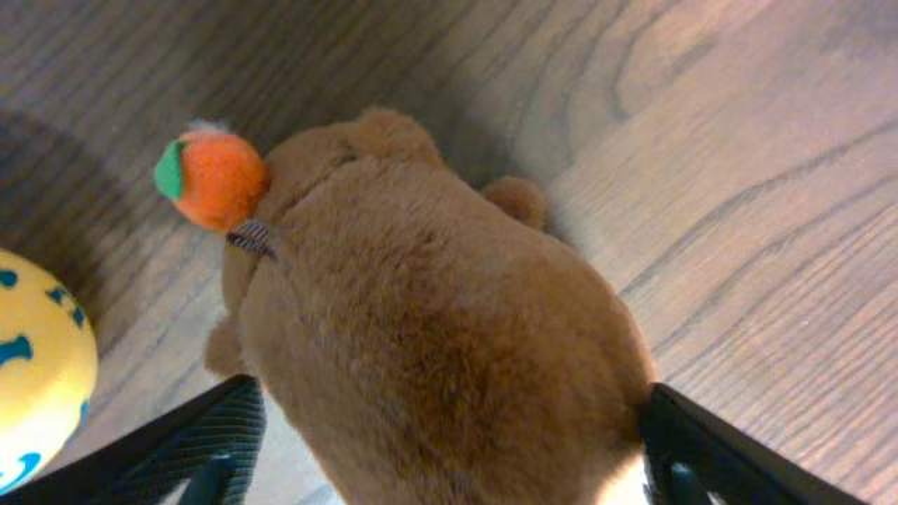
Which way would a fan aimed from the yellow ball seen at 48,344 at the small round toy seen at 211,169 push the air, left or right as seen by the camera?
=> right
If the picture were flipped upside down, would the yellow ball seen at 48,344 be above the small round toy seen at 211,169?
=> yes
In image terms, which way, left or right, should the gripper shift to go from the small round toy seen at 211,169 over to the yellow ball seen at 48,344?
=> left
